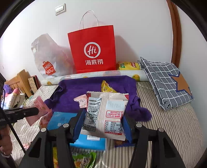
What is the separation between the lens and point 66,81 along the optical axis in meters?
0.39

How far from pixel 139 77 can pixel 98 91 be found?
0.21 metres

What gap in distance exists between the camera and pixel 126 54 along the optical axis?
18.22 inches

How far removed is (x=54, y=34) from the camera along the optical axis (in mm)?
395

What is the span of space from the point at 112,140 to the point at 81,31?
1.447ft

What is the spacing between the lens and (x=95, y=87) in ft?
1.18

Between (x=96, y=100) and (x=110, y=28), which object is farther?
(x=110, y=28)

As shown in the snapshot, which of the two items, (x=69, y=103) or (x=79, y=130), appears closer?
(x=79, y=130)

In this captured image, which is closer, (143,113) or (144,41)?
(143,113)

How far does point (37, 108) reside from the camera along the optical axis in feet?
0.45

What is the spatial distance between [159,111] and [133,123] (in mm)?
220

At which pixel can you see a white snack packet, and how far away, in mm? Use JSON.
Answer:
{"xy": [104, 113], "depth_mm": 104}

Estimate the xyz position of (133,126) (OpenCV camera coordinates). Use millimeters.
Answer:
(34, 40, 75)

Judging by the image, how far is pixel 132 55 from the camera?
0.46 meters

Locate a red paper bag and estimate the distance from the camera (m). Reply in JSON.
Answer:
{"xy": [92, 49], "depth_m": 0.349}

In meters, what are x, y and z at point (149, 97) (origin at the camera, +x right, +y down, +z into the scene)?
(0.193, 0.033, 0.281)

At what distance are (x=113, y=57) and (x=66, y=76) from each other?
0.26m

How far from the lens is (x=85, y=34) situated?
0.30 m

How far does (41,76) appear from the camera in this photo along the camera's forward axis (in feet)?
2.06
